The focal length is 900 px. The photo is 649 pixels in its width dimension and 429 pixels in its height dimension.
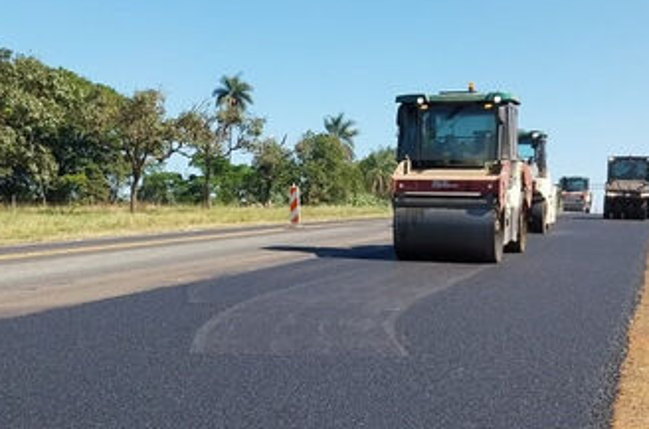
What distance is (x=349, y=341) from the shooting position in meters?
8.57

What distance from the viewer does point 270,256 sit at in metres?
18.2

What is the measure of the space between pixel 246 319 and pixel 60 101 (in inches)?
1103

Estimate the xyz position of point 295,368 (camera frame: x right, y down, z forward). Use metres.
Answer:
(-0.24, 1.22, 7.30)

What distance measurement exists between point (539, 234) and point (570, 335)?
685 inches

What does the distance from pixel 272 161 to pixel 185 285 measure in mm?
49085

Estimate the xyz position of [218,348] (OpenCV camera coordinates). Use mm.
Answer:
(-944, 1179, 8003)

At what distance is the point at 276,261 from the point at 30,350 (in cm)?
912

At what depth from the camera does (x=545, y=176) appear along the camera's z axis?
1034 inches

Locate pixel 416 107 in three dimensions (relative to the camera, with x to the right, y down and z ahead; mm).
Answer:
(1686, -1996, 16805)

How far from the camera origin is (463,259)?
1651cm

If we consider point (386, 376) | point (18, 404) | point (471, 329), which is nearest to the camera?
point (18, 404)

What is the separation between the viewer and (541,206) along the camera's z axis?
2569 cm

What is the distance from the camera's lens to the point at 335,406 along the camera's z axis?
242 inches

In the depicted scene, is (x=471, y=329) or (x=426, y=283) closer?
(x=471, y=329)

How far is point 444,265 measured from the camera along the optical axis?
52.7 feet

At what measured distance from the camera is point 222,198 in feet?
236

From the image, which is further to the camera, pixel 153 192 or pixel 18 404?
pixel 153 192

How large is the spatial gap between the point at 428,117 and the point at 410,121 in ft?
1.15

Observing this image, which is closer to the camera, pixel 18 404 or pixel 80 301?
pixel 18 404

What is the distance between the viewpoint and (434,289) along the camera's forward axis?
41.3 feet

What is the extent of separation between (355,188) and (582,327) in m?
66.3

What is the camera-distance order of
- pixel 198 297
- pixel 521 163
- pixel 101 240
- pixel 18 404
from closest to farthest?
pixel 18 404
pixel 198 297
pixel 521 163
pixel 101 240
